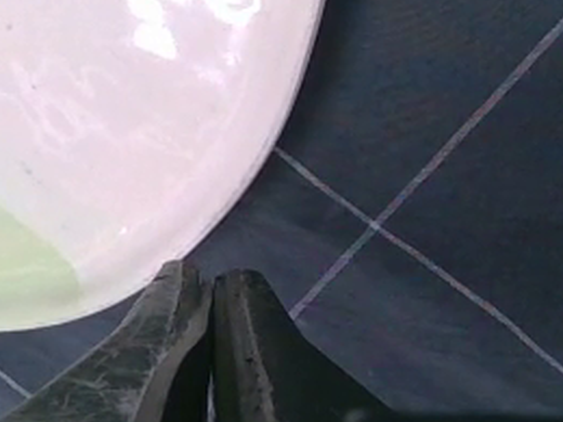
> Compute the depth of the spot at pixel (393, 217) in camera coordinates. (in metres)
0.164 metres.
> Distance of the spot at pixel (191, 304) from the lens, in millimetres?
117 millimetres.
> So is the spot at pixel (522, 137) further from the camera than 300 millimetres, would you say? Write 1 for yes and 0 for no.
0
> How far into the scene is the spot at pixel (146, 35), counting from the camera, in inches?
6.1 inches.
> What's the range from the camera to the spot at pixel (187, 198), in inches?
6.6 inches.
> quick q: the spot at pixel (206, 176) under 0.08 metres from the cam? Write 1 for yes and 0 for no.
0
